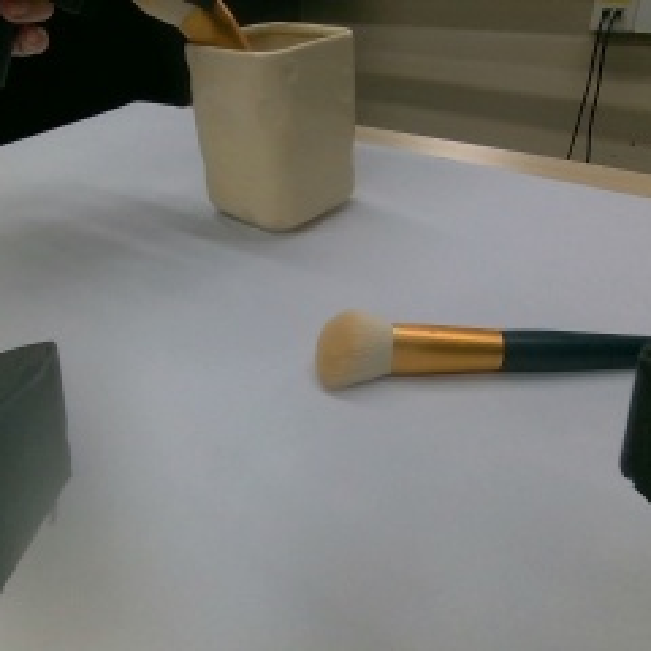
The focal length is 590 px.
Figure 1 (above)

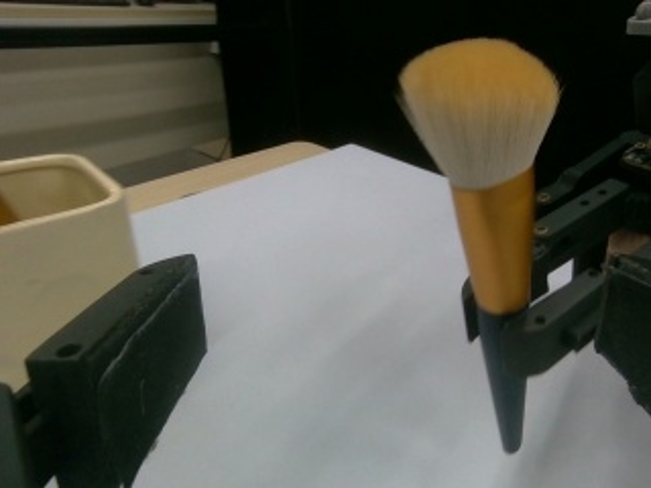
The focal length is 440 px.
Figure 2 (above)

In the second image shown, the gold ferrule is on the right.
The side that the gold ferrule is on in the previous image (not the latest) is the right.
